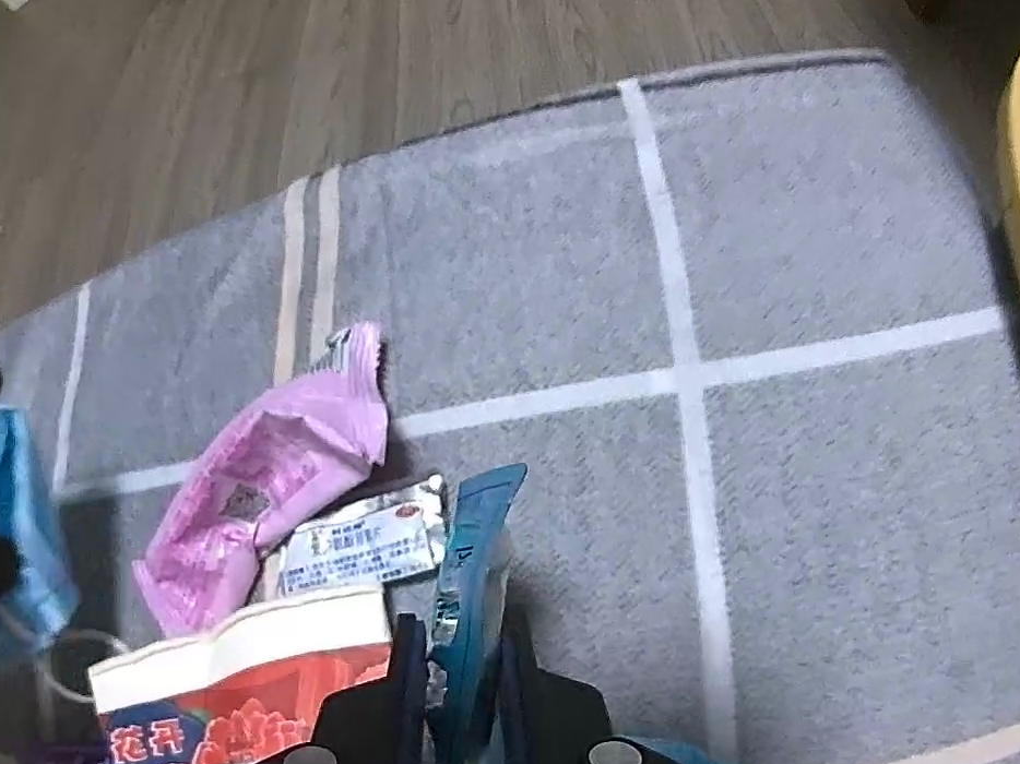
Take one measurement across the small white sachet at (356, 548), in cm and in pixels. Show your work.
Actual span ≈ 2.4 cm
Edges: (343, 507), (368, 583)
Apparent span = sqrt((368 - 343)^2 + (583 - 507)^2) = 80 px
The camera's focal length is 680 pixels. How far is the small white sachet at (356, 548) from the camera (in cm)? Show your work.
Depth = focal length * actual span / apparent span = 680 * 2.4 / 80 = 20.4 cm
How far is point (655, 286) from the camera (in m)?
0.191
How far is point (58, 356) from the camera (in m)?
0.267
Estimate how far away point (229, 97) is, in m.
0.650
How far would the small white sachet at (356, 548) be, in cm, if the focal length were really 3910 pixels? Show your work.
Depth = focal length * actual span / apparent span = 3910 * 2.4 / 80 = 117.3 cm
